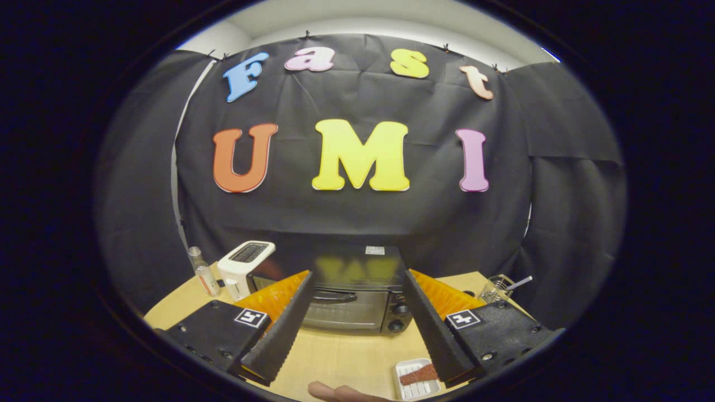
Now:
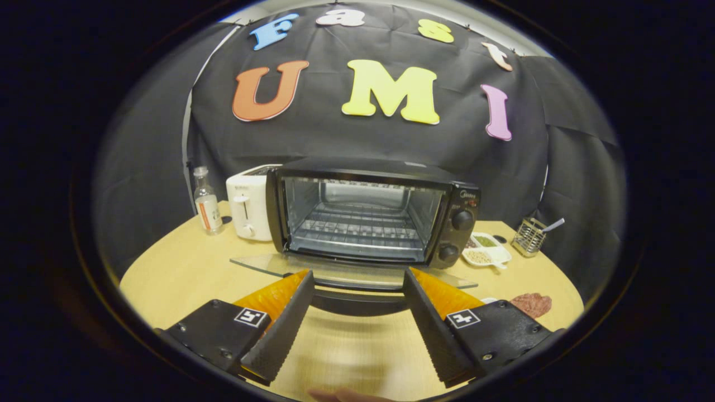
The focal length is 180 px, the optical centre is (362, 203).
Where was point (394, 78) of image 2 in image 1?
[362, 141]
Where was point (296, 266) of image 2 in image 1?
hidden
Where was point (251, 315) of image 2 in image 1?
on the gripper
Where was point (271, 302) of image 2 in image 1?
on the gripper
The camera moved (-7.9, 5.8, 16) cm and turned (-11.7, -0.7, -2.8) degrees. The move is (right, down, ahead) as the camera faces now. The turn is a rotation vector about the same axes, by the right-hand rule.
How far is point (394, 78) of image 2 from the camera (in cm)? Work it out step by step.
In image 1: (362, 141)
Lens distortion: too large to triangulate
Estimated depth ~ 50.7 cm
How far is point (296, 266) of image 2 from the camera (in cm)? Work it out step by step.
In image 1: hidden, so can't triangulate
Estimated depth ~ 30.9 cm
